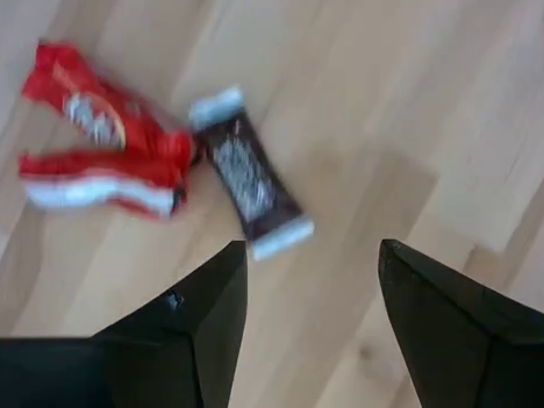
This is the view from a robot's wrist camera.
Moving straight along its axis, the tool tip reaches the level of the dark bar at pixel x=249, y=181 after 66 mm.
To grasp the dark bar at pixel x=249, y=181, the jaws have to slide left.
